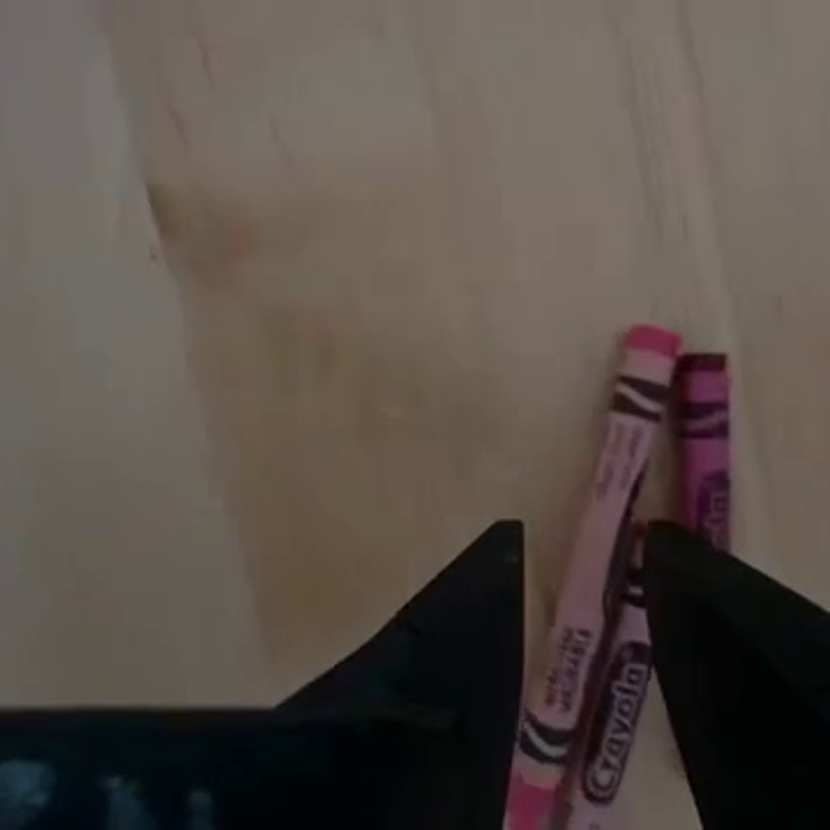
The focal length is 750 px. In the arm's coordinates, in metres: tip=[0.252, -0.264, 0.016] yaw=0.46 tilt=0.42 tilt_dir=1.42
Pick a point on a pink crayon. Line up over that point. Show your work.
Pink crayon: pixel (593, 602)
Where the gripper would land: (549, 529)
Gap right in the picture: about 0.006 m
Gap up in the picture: about -0.012 m
Picture right, in the arm's axes = (cos(yaw), sin(yaw)) = (cos(0.46), sin(0.46)) = (0.896, 0.444)
Picture up, in the arm's axes = (-sin(yaw), cos(yaw)) = (-0.444, 0.896)
Move = gap right * picture right + gap up * picture up = 0.006 * (0.896, 0.444) + (-0.012) * (-0.444, 0.896) = (0.011, -0.008) m
Target = tip + move = (0.252, -0.264) + (0.011, -0.008) = (0.263, -0.272) m
Length of the move = sqrt(0.011^2 + (-0.008)^2) = 0.014 m
Lined up already (within 0.02 m)? 0.014 < 0.02, so yes
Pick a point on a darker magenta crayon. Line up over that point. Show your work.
Darker magenta crayon: pixel (704, 439)
Where the gripper would land: (549, 529)
Gap right in the picture: about 0.027 m
Gap up in the picture: about 0.016 m
Picture right, in the arm's axes = (cos(yaw), sin(yaw)) = (cos(0.46), sin(0.46)) = (0.896, 0.444)
Picture up, in the arm's axes = (-sin(yaw), cos(yaw)) = (-0.444, 0.896)
Move = gap right * picture right + gap up * picture up = 0.027 * (0.896, 0.444) + 0.016 * (-0.444, 0.896) = (0.017, 0.026) m
Target = tip + move = (0.252, -0.264) + (0.017, 0.026) = (0.269, -0.238) m
Length of the move = sqrt(0.017^2 + 0.026^2) = 0.031 m
Lined up already (within 0.02 m)? 0.031 >= 0.02, so no
